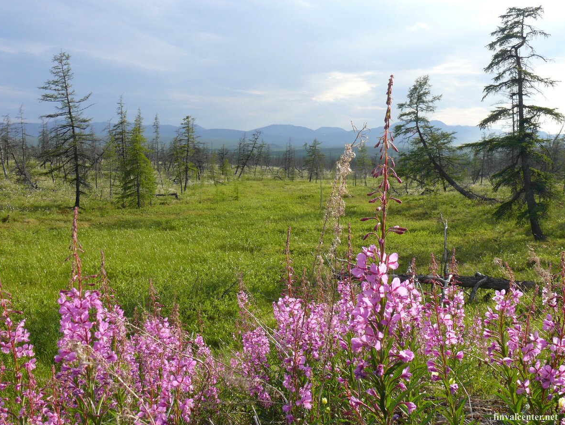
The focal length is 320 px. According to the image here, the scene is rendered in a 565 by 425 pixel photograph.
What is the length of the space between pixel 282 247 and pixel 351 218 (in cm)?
867

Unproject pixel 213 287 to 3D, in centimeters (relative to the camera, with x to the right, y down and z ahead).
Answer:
(-226, 246, 1041)

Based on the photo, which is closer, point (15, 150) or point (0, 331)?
point (0, 331)

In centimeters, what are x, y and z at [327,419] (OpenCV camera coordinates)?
(35, 161, 248)

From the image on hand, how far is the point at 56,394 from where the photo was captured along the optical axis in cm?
226

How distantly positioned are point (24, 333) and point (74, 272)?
1.72 metres

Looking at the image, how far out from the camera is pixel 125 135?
33.5 m

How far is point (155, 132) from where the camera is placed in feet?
211

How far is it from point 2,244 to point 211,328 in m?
14.9

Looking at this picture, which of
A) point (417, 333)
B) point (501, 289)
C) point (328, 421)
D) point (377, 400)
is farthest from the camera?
point (501, 289)

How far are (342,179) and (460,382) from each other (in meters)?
1.68

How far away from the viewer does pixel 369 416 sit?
224 cm

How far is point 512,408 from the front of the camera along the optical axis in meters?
2.14

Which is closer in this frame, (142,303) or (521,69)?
(142,303)

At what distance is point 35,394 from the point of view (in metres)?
2.63

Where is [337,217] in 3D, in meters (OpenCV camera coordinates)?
(0.34, 0.03, 1.96)

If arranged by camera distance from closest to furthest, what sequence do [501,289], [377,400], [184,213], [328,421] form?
1. [377,400]
2. [328,421]
3. [501,289]
4. [184,213]

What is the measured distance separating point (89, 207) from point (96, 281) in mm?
31790

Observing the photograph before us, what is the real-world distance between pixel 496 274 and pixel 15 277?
17.0 m

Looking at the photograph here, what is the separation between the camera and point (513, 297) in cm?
279

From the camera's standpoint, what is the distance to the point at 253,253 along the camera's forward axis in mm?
15034

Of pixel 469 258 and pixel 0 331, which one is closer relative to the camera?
pixel 0 331

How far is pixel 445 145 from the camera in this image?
96.8 feet
